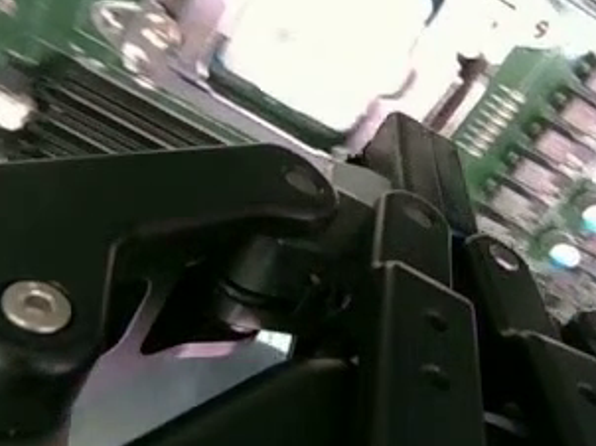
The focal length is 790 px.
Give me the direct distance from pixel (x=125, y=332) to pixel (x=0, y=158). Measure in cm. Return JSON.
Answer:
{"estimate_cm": 13.2}
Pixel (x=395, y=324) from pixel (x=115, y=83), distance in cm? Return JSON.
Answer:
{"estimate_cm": 14.8}
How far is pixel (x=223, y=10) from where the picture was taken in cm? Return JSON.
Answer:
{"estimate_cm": 19.4}
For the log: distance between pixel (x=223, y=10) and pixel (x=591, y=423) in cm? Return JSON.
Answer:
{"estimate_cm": 14.1}
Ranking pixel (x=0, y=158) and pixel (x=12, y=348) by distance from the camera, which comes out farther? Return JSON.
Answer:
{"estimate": "pixel (x=0, y=158)"}
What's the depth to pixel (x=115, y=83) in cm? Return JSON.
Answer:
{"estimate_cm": 21.5}
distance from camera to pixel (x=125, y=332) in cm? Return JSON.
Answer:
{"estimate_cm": 10.0}
